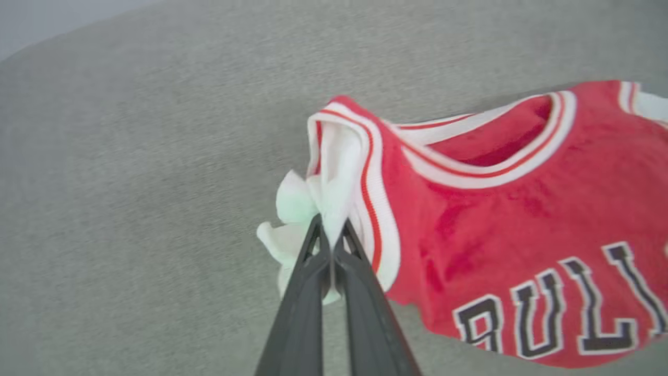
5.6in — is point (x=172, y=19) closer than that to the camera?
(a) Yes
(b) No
b
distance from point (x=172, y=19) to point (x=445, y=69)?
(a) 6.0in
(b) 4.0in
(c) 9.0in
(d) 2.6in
c
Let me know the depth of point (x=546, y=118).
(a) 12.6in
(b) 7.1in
b
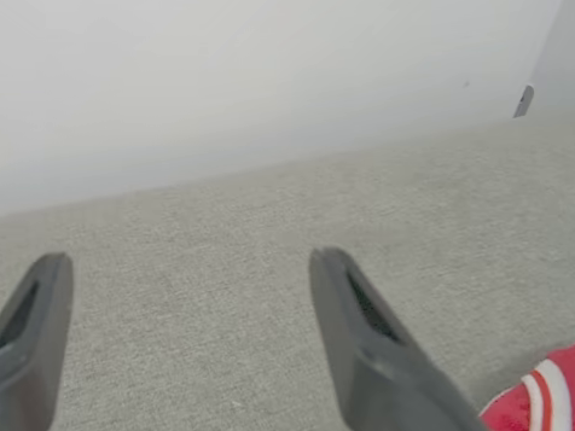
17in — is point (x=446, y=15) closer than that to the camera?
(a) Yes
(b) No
b
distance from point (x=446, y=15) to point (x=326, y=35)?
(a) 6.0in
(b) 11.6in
a
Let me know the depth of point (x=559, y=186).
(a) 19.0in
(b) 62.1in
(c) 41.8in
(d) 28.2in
a
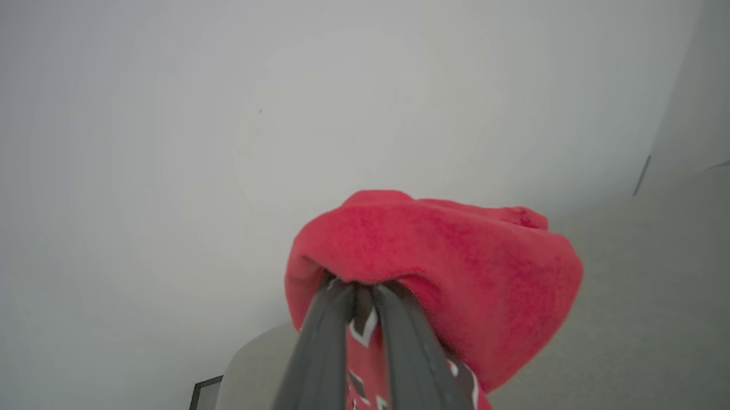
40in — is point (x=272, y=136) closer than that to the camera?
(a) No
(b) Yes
b
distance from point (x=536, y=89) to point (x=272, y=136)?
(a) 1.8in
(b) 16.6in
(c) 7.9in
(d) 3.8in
b
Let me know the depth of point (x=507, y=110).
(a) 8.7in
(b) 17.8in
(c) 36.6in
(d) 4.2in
b
